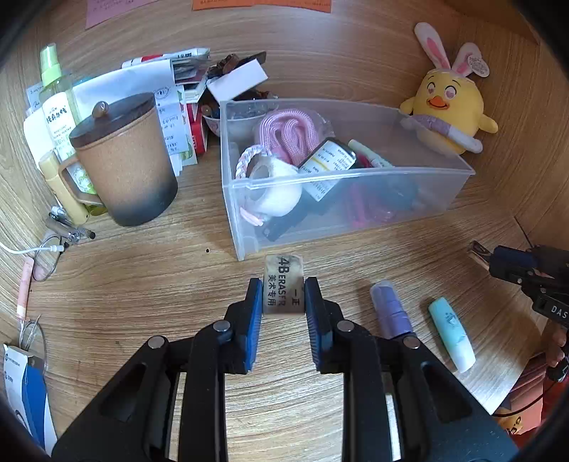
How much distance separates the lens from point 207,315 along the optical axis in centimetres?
14.3

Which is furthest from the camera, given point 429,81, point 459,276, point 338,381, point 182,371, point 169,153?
point 429,81

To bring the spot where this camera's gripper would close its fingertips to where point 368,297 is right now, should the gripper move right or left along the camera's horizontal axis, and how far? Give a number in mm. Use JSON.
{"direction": "right", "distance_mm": 67}

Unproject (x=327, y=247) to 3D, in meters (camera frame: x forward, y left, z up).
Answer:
(0.188, -0.037, -0.015)

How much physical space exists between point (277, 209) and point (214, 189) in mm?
117

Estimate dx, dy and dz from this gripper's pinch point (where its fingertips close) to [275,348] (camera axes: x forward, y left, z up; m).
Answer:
(0.001, 0.006, -0.045)

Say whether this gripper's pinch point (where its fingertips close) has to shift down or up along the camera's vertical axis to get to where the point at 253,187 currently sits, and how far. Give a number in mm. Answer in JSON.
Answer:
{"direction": "up", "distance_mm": 59}

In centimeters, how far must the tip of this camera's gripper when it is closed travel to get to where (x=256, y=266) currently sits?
4.7

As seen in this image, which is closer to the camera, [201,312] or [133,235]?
[201,312]

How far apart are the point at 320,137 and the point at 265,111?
73 millimetres

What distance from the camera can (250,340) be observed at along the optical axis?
7.2cm

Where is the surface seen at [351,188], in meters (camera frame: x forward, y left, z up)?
(0.144, -0.046, 0.029)

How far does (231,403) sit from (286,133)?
0.247 metres

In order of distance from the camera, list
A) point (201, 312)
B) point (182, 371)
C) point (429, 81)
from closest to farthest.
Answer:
1. point (182, 371)
2. point (201, 312)
3. point (429, 81)

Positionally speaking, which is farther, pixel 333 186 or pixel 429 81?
pixel 429 81

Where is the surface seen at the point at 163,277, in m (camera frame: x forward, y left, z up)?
(0.159, 0.100, -0.039)

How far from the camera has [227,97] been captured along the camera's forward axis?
0.230 meters

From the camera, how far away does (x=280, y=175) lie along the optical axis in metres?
0.139

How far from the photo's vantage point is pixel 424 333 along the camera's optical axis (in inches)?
5.34

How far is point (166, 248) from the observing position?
17.7 centimetres

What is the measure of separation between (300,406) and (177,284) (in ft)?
0.422

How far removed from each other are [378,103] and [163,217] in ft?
1.409

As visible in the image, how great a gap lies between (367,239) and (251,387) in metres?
0.159

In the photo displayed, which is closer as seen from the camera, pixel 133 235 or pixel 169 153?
pixel 133 235

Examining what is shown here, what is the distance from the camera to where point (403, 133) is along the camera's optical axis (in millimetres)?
266

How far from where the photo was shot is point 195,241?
0.604 feet

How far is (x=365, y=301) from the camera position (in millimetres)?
156
